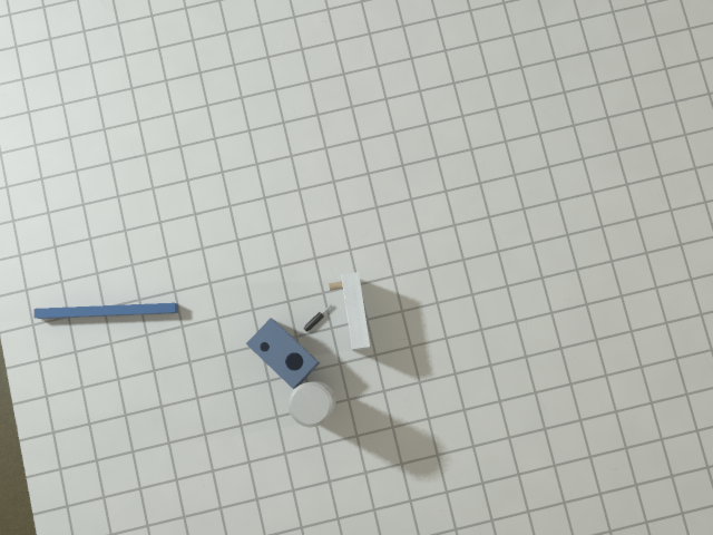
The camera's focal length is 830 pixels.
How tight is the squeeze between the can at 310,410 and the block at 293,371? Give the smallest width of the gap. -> about 0.5 centimetres
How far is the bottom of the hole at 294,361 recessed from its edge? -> about 2.6 centimetres
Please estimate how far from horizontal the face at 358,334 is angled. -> about 0°
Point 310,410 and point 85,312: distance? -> about 35.2 centimetres
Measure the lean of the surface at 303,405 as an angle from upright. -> about 90°
